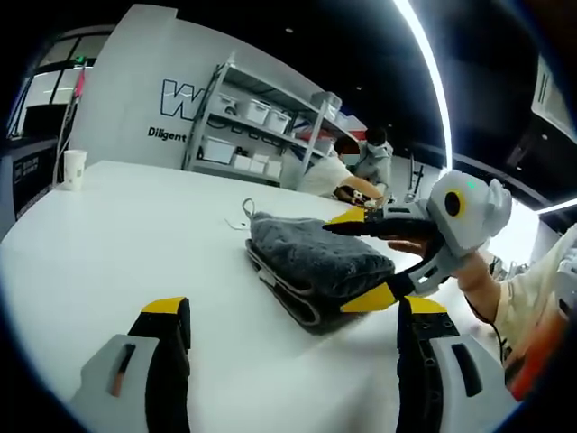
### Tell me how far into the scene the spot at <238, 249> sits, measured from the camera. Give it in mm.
Somewhere near 288 millimeters.

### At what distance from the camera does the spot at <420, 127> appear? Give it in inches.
About 128.2 inches.

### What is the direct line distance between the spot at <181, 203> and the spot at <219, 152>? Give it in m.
They're about 1.948 meters apart.

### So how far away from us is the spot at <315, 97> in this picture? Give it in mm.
The spot at <315, 97> sits about 2789 millimeters away.

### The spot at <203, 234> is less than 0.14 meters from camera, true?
No.

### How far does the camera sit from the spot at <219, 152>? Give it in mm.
Depth: 2084 millimeters.

